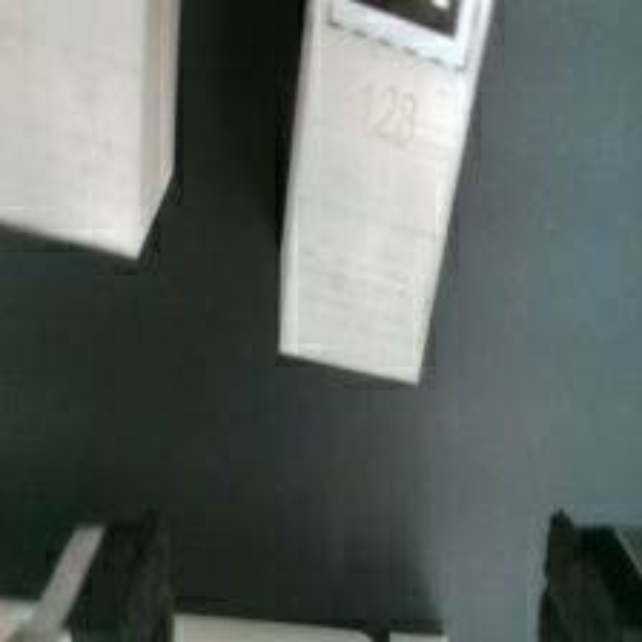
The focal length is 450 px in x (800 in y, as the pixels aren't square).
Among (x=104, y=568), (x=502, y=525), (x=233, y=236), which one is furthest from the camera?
(x=502, y=525)

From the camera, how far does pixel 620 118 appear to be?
0.119 m

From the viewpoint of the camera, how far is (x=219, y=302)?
0.123m

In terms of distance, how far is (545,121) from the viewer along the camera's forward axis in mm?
117

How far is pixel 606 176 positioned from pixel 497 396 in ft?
0.148

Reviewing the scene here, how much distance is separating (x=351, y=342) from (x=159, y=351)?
2.37 inches

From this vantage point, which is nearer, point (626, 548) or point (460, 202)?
point (626, 548)

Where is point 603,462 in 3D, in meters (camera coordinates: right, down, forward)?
(0.090, 0.027, 0.148)

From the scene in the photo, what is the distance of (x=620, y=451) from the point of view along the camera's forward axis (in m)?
0.147

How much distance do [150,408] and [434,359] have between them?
82 mm

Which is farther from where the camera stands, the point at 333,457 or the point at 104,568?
the point at 333,457

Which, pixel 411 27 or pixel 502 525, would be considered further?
pixel 502 525

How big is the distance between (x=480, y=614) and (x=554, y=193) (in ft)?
0.286

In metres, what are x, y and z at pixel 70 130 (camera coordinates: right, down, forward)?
(-0.045, -0.018, 0.080)

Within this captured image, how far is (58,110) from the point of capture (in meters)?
0.079

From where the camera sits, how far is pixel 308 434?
0.136 metres

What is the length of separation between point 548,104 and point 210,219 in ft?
0.290

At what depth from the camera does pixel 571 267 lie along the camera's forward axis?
0.423ft

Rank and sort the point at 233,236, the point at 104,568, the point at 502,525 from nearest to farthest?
the point at 104,568 → the point at 233,236 → the point at 502,525

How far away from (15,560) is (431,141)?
14.1 centimetres

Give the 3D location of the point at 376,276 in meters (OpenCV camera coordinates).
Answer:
(0.010, -0.004, 0.092)

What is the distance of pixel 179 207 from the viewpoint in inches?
4.57

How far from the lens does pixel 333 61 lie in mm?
81
